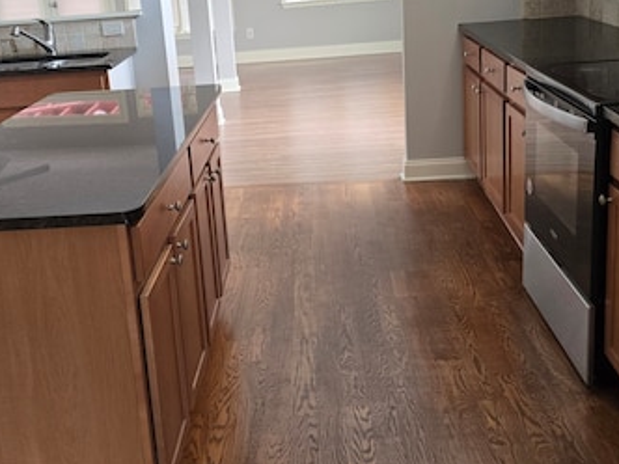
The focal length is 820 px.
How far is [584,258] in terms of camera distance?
2470mm

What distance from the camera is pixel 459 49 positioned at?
444 centimetres

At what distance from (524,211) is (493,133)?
0.71 metres

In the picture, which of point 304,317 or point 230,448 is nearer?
point 230,448

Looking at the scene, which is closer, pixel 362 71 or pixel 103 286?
pixel 103 286

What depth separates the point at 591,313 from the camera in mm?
2451

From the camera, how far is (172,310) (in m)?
2.06

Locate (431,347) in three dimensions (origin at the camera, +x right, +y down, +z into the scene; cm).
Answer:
(41, 39, 284)

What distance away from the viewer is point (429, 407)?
2494mm

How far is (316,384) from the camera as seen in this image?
2640 millimetres

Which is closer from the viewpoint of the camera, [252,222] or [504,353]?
[504,353]

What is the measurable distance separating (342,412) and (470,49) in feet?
7.75

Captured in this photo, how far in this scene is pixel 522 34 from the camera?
379 cm

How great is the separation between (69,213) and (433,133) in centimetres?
326

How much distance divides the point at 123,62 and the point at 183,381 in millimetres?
2478

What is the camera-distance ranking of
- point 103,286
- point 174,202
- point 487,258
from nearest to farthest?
point 103,286
point 174,202
point 487,258

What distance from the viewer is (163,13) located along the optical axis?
174 inches

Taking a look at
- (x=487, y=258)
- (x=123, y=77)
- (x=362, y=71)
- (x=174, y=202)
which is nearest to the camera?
(x=174, y=202)

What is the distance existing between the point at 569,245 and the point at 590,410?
493mm

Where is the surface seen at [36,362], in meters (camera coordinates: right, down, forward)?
(-0.59, 0.28, 1.77)

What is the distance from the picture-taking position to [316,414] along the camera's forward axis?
8.13ft

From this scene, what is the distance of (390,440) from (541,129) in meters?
1.16

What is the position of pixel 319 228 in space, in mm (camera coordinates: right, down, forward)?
(47, -22, 4022)
